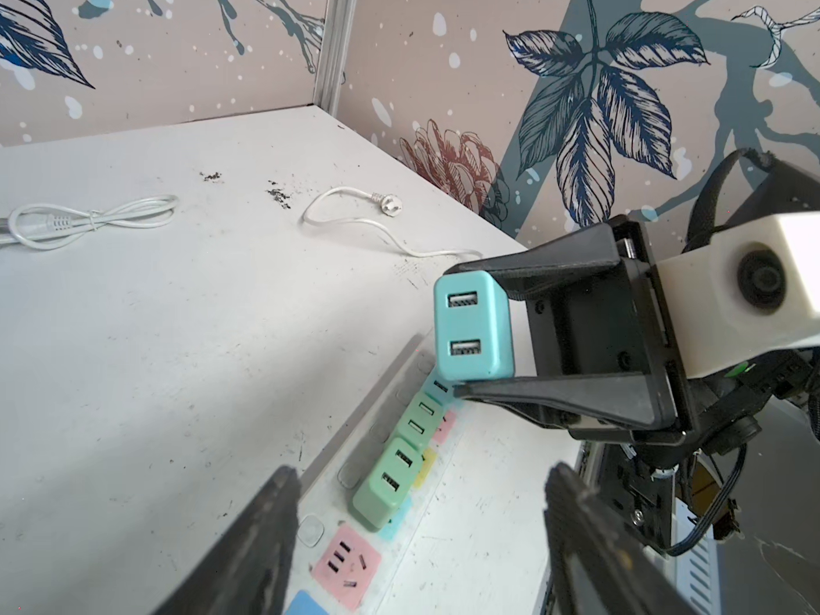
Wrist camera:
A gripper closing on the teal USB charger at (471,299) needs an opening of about 31 millimeters.
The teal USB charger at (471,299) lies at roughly 159 millimeters from the camera.
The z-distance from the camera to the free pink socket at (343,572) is 249 millimeters.
